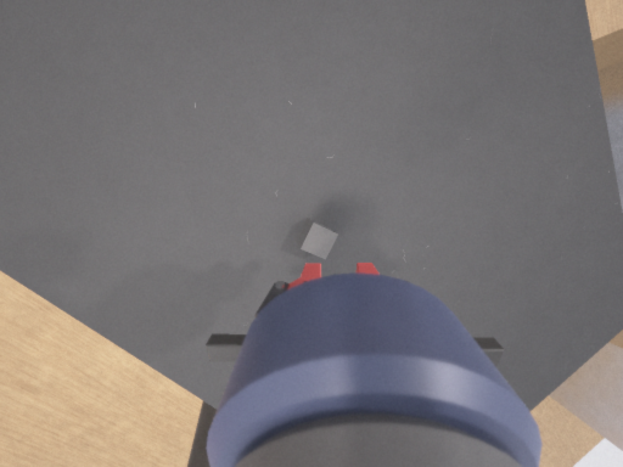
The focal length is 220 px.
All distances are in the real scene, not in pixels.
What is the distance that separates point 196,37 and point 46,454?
6.478ft

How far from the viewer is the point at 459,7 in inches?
8.44

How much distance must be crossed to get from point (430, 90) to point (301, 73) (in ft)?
0.44

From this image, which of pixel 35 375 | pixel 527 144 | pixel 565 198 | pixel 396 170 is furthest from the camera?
pixel 35 375

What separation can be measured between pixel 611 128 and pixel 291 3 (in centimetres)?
130.0

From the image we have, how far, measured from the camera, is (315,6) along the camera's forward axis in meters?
0.19

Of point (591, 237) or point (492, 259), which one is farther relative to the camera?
point (591, 237)

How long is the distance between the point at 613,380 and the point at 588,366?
5.8 centimetres

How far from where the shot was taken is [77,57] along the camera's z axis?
0.528ft

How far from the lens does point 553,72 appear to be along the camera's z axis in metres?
0.26

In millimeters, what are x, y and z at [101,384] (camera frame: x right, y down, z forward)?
(-1019, 735, 1087)

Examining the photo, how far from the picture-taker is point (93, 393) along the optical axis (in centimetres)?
108.7

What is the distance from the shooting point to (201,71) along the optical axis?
18.0cm

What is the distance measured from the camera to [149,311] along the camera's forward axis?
0.21m

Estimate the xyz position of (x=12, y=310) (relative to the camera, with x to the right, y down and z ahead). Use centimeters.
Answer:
(-123.7, 32.0, 92.8)

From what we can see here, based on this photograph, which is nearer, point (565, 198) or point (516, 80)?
point (516, 80)

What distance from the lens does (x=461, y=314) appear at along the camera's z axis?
12.41 inches

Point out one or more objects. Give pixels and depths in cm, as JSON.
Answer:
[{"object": "block", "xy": [316, 238], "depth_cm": 20.8}]
